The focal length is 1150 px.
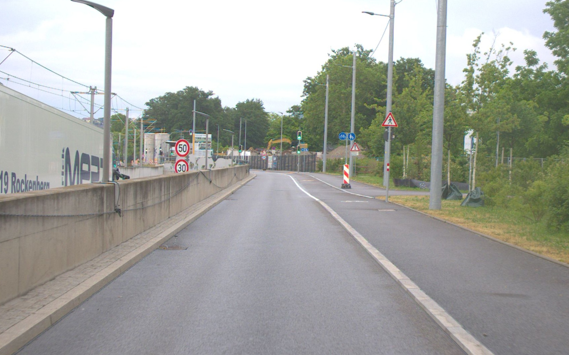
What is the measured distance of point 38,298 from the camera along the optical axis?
36.8ft

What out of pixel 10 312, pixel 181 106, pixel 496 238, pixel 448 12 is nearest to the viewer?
pixel 10 312

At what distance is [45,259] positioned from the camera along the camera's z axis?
11923 millimetres

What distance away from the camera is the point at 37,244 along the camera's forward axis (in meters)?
11.6

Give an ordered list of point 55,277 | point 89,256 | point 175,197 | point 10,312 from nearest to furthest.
point 10,312 → point 55,277 → point 89,256 → point 175,197

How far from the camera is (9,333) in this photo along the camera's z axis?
9.09 metres

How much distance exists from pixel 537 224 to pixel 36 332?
61.6ft

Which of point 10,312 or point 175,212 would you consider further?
point 175,212

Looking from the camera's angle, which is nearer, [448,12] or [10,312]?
[10,312]

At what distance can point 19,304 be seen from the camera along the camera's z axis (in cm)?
1064

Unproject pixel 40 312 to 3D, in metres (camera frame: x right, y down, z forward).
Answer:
(-2.20, 1.21, 10.35)

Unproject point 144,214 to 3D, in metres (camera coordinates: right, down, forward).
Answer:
(-2.43, 0.65, 19.96)

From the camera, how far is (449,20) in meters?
33.6

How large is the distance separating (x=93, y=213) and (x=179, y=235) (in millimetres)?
6824

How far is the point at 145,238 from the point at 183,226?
3519 millimetres

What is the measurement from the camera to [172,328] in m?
10.3

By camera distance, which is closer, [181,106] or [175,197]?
[175,197]

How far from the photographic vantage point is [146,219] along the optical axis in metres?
20.4

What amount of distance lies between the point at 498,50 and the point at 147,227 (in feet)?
66.6

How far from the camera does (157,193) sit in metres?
22.1

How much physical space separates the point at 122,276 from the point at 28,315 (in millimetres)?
4106

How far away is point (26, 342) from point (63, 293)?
9.35 feet

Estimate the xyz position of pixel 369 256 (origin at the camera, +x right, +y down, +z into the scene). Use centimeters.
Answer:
(134, 123, 1807)
